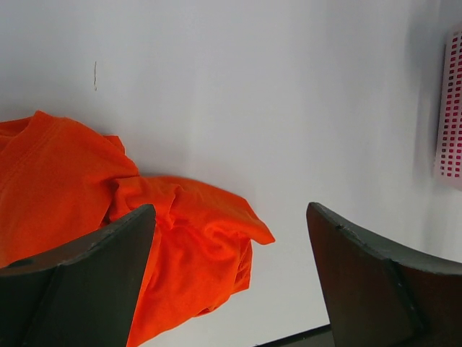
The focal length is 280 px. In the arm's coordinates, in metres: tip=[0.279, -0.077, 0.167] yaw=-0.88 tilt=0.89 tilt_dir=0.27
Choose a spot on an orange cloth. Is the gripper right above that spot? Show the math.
Orange cloth: pixel (69, 181)
Going straight down, the gripper lands at: (169, 184)
Gap right in the image ≈ -0.079 m
Gap up in the image ≈ 0.010 m
Image right, in the arm's axes = (cos(yaw), sin(yaw)) = (cos(-0.88), sin(-0.88)) = (0.637, -0.771)
Image up, in the arm's axes = (-sin(yaw), cos(yaw)) = (0.771, 0.637)
Move = gap right * image right + gap up * image up = -0.079 * (0.637, -0.771) + 0.010 * (0.771, 0.637) = (-0.043, 0.067) m
New position = tip + move = (0.279, -0.077) + (-0.043, 0.067) = (0.236, -0.010) m
Length of the move = sqrt((-0.043)^2 + 0.067^2) = 0.080 m
Lined up (within 0.02 m)? 0.080 >= 0.02, so no
